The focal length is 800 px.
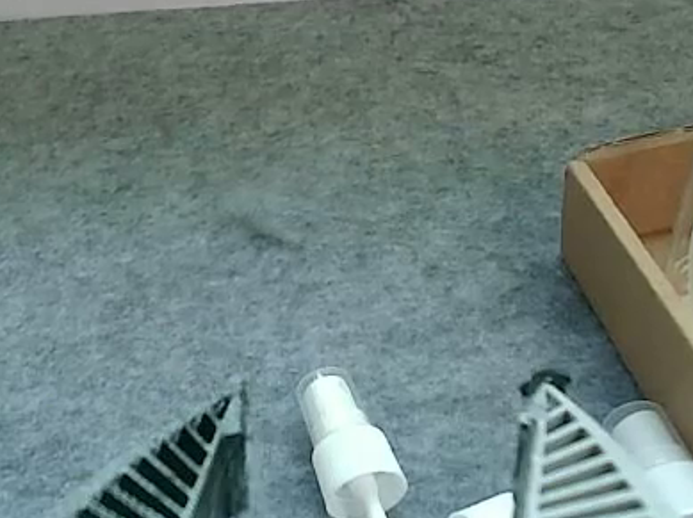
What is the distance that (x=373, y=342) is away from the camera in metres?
0.267

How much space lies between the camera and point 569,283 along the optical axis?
0.280m

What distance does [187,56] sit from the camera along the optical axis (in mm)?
410

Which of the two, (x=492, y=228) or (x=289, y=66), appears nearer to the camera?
(x=492, y=228)

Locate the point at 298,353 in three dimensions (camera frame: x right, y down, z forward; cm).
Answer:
(-1.6, 3.1, 26.6)

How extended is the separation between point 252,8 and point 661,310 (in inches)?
11.77

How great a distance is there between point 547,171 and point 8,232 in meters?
0.218

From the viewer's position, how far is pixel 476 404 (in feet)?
0.810

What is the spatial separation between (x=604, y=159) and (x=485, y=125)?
0.298 feet

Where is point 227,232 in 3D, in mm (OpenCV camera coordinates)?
(-47, -11, 312)

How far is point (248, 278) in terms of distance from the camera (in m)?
0.293

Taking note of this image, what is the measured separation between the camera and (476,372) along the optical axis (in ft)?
0.839

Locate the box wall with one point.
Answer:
(654, 323)

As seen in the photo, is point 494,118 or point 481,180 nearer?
point 481,180

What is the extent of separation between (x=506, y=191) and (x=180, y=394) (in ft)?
0.484

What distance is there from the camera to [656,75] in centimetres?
36.5

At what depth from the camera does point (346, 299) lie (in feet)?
0.924

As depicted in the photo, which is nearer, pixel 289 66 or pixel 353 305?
pixel 353 305
